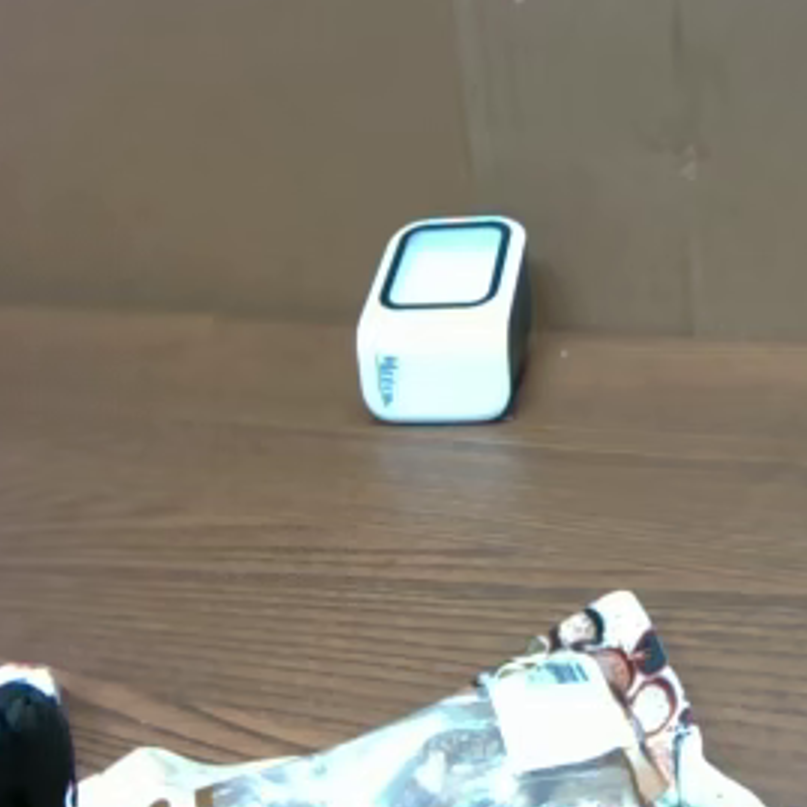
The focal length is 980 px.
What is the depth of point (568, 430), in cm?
54.5
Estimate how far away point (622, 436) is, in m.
0.531
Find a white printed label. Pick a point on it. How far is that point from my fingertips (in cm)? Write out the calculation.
Where the fingertips would meet: at (538, 737), depth ≈ 9.5 cm
White printed label: at (559, 712), depth ≈ 30.9 cm
Forward = object depth - fingertip depth = 30.9 - 9.5 = 21.4 cm
Right of the fingertips ≈ 0.6 cm
Down from the fingertips ≈ 7.1 cm
Total distance = sqrt(forward^2 + right^2 + down^2) = sqrt(21.4^2 + 0.6^2 + 7.1^2) = 22.6 cm
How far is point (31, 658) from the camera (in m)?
0.409
